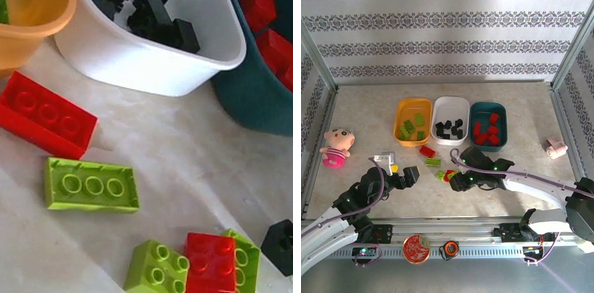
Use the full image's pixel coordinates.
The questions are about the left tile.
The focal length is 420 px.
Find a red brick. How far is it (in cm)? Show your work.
Pixel: (210, 273)
Opposite edges: (188, 272), (235, 275)
Apparent span = sqrt((235 - 188)^2 + (275 - 272)^2) = 47 px
Actual span ≈ 3.1 cm
Distance from the camera = focal length * actual span / apparent span = 420 * 3.1 / 47 = 27.7 cm
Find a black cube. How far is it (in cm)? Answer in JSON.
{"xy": [288, 247], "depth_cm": 32.5}
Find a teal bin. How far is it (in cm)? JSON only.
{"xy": [275, 107], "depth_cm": 36.8}
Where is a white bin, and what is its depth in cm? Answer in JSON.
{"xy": [147, 65], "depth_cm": 31.1}
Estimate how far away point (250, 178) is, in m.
0.376
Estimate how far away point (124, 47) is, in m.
0.290
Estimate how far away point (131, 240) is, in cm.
28.0
